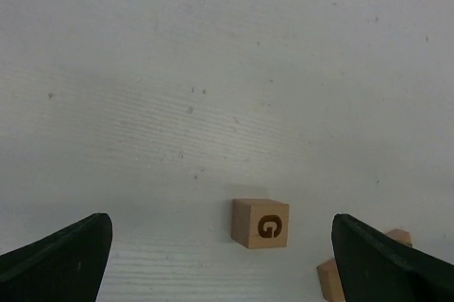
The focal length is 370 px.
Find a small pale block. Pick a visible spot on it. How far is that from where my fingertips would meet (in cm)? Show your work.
Where the fingertips would meet: pixel (217, 239), depth ≈ 14.8 cm
Small pale block: pixel (260, 220), depth ≈ 24.7 cm
Forward = object depth - fingertip depth = 24.7 - 14.8 = 9.9 cm
Right of the fingertips ≈ 2.3 cm
Down from the fingertips ≈ 0.4 cm
Total distance = sqrt(forward^2 + right^2 + down^2) = sqrt(9.9^2 + 2.3^2 + 0.4^2) = 10.2 cm
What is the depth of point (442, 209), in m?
0.354
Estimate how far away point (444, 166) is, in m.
0.351
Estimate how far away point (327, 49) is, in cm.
28.8
